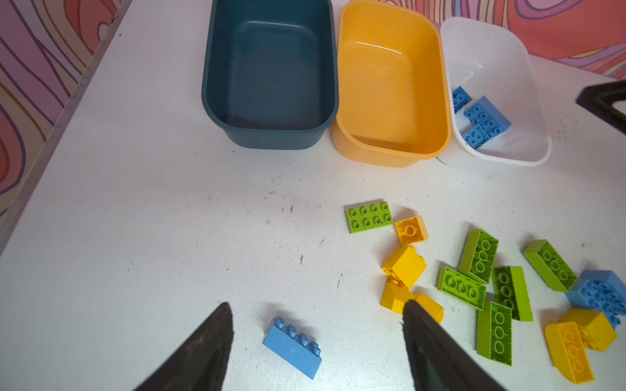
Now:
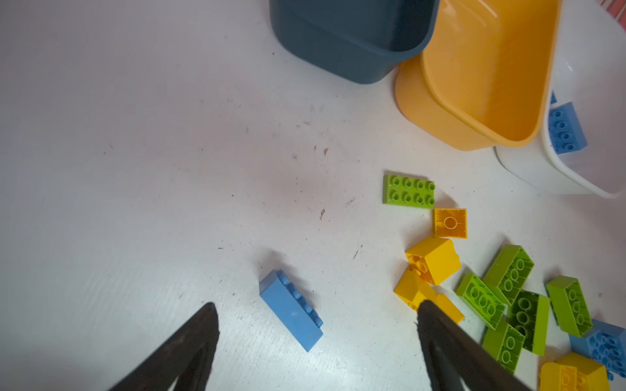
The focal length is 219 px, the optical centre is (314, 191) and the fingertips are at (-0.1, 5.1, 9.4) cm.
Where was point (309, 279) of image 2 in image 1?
[305, 317]
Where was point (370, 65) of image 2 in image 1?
[303, 140]
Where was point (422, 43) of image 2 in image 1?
[334, 113]
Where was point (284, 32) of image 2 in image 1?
[235, 138]
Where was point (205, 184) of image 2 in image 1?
[204, 267]
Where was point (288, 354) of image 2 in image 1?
[303, 387]
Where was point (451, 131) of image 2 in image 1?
[384, 160]
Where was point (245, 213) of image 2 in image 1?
[240, 280]
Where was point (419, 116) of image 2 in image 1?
[357, 157]
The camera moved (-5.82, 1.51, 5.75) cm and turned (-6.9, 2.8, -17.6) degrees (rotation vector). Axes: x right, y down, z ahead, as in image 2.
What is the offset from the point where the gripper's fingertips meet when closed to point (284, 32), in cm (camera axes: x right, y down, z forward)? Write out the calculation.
In image 1: (235, 138)
Lens distortion: small, but non-square pixels can throw off triangulation
Depth by eye ≈ 20.5 cm
Right of the camera ≈ -2.8 cm
Down from the camera ≈ -13.9 cm
Offset = (right, down, depth) - fingertips = (-2.8, -13.9, 20.5) - (-0.1, 5.1, 9.4) = (-2.7, -19.0, 11.1) cm
Is that point where the fingertips would close? no
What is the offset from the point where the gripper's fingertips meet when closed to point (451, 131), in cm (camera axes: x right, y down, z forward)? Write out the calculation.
In image 1: (384, 160)
Lens distortion: small
Corrected for the turn = (384, 160) rotated by (6.9, -2.8, 17.6) degrees = (384, 155)
Parallax in x = 384 - 451 = -67 px
Pixels from centre = 384 - 314 = 70 px
Depth = (focal length * move right - pixels from centre * move ahead) / parallax = (219 * (-5.82) - 70 * 5.75) / (-67) = (-1274.58 - 402.5) / (-67) = -1677.08 / (-67) = 25.0 cm
Right of the camera ≈ 15.6 cm
Down from the camera ≈ -6.4 cm
Offset = (right, down, depth) - fingertips = (15.6, -6.4, 25.0) - (-0.1, 5.1, 9.4) = (15.7, -11.5, 15.6) cm
Is that point where the fingertips would close? no
